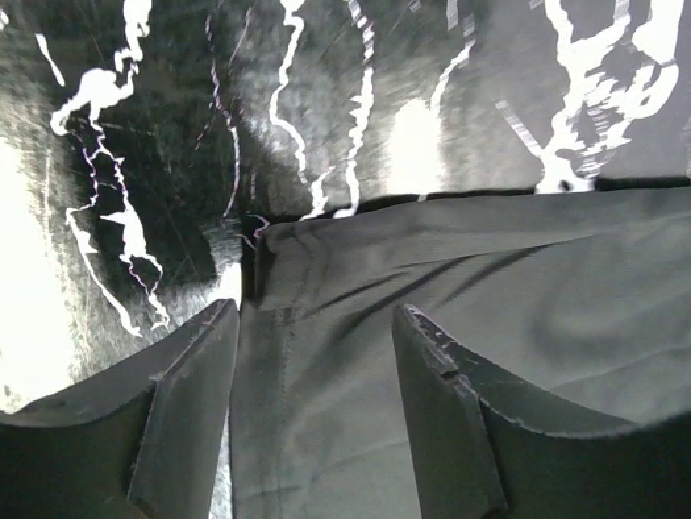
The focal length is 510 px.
Input: Is it the case that pixel (304, 510) lies farther from the camera than pixel (315, 364)? Reply YES or NO.
Output: YES
Input: Along the optical axis, what's the offset from pixel (0, 171) to pixel (281, 414)? Give it in mm. Reply in plain English.
Output: 67 millimetres.
Input: Looking at this photo, what's the depth of pixel (300, 510)? Give it in mm. Reply in plain English.
Output: I'd say 215 millimetres.
Input: Let me know the depth of pixel (307, 299). Give it in mm. Reply in plain English.
Output: It's roughly 174 millimetres from the lens.
